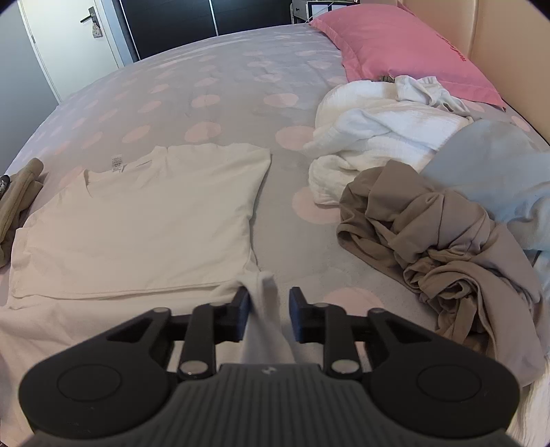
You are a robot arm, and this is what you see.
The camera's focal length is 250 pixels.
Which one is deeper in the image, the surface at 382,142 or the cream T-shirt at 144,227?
The cream T-shirt at 144,227
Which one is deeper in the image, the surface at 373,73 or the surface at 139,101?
The surface at 139,101
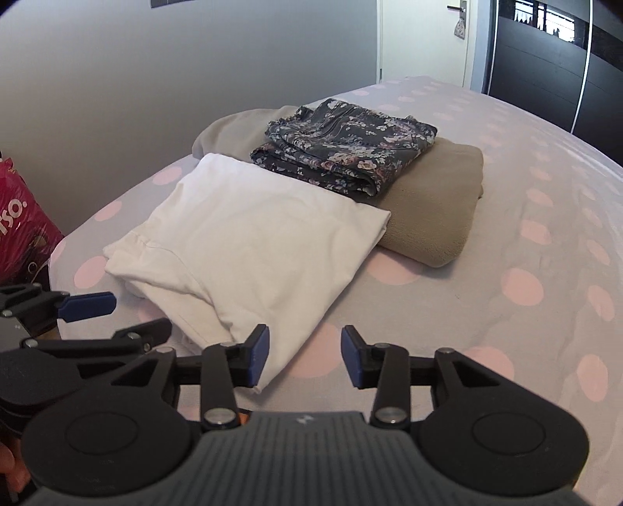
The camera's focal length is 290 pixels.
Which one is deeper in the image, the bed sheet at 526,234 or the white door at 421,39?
The white door
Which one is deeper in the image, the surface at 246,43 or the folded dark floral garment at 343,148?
The surface at 246,43
